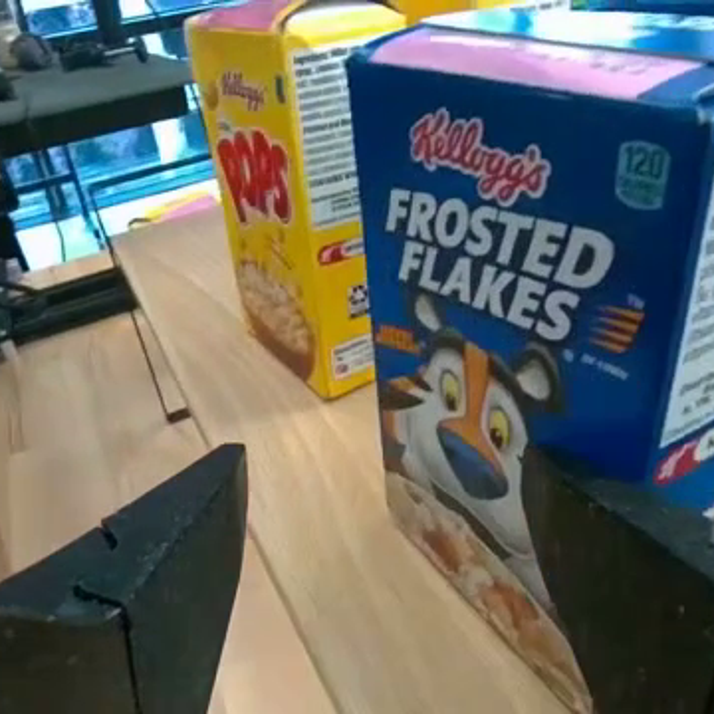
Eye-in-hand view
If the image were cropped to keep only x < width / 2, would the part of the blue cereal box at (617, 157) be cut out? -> Yes
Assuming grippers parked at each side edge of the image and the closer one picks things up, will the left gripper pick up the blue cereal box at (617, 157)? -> No
